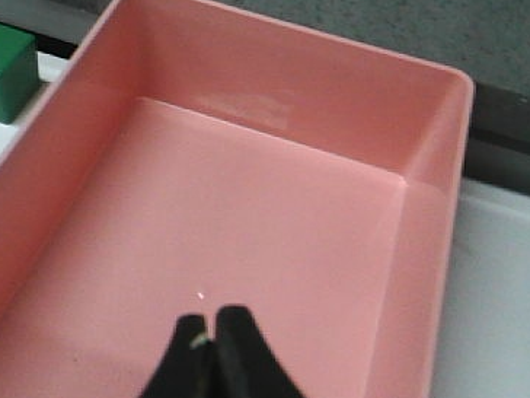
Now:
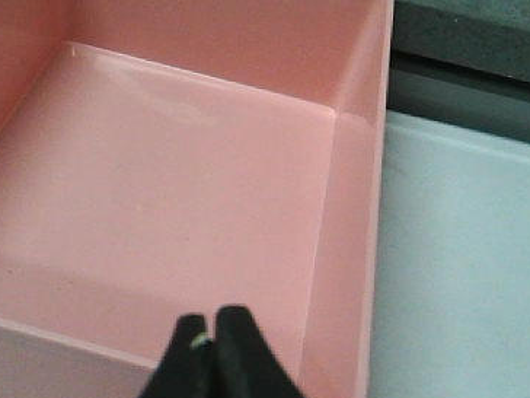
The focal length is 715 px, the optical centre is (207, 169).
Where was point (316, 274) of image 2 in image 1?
[376, 377]
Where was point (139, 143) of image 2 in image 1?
[206, 217]
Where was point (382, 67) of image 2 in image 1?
[457, 171]
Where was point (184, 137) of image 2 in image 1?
[251, 210]
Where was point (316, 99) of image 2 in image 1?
[387, 167]
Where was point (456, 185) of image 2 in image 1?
[529, 272]
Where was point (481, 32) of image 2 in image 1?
out of view
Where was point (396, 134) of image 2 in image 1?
[470, 209]
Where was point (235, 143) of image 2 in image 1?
[301, 218]
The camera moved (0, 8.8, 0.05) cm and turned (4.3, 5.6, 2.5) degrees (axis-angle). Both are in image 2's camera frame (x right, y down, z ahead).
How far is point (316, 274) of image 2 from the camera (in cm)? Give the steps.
In image 1: (376, 377)
Lens distortion: small
Without the rotation = (376, 377) rotated by (-4.3, -5.6, -2.5) degrees = (317, 426)
Shift in y = 426 - 274 = 152 px
Pixels from centre = 426 - 169 = 257 px
Depth = (focal length * move down - pixels from centre * move ahead) / shift = (715 * 8.8 - 257 * 0.05) / 152 = (6292 - 12.85) / 152 = 6279.15 / 152 = 41.3 cm
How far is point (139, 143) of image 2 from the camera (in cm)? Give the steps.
In image 1: (206, 217)
Lens distortion: small
Without the rotation = (206, 217) rotated by (-4.3, -5.6, -2.5) degrees = (139, 273)
Shift in y = 273 - 143 = 130 px
Pixels from centre = 273 - 169 = 104 px
Depth = (focal length * move down - pixels from centre * move ahead) / shift = (715 * 8.8 - 104 * 0.05) / 130 = (6292 - 5.2) / 130 = 6286.8 / 130 = 48.4 cm
